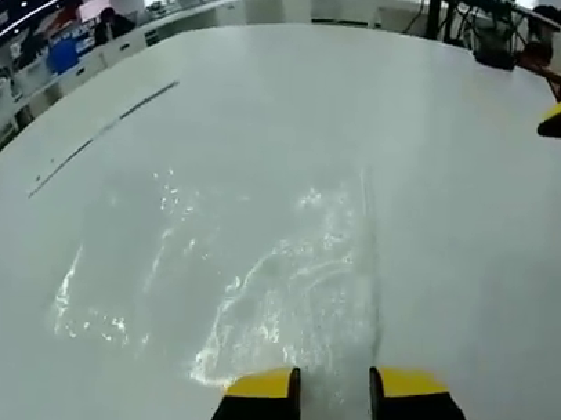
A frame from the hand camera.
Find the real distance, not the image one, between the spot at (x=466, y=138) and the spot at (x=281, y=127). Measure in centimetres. 18.6
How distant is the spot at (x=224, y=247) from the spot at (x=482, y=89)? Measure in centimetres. 42.2
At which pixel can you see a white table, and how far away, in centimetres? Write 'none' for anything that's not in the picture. (x=476, y=177), 19.9cm
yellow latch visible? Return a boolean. False
